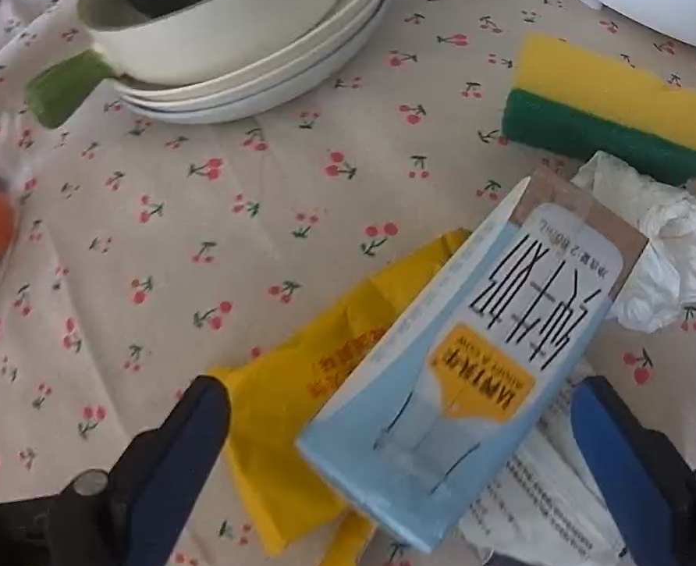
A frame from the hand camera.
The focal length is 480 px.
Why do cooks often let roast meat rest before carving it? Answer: Resting helps the meat hold on to its juices when it's cut.
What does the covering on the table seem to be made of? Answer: It looks like fabric, or something printed to look like it.
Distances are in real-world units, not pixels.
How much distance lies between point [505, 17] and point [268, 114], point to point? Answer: Approximately 15.3 cm
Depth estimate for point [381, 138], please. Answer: Approximately 21.6 cm
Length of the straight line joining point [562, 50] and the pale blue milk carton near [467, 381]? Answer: Approximately 11.9 cm
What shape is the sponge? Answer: A rectangular block
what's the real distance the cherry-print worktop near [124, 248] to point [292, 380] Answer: Approximately 11.2 cm
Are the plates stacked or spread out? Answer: Stacked
